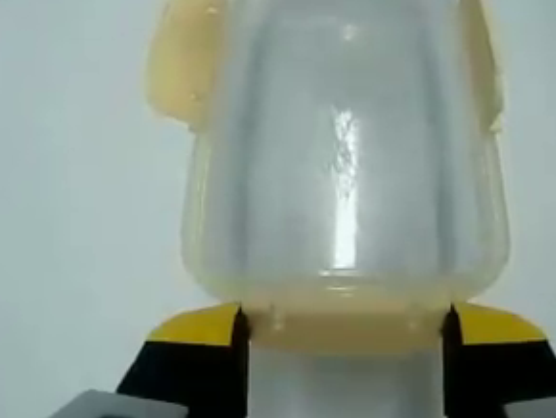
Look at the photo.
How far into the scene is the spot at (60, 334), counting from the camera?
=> 203 millimeters.
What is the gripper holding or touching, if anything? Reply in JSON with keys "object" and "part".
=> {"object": "clear plastic container", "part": "yellowish flap on the near edge"}
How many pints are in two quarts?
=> Four pints
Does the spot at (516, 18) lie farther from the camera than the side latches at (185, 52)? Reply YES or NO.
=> YES.
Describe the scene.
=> A clear plastic container with pale yellowish flaps on its edges sits on a plain, whitish surface. Two black gripper fingers with yellow tips reach in from the bottom of the view, on either side of the container's near flap.
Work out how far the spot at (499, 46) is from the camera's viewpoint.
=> 206 millimeters.
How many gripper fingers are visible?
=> Two
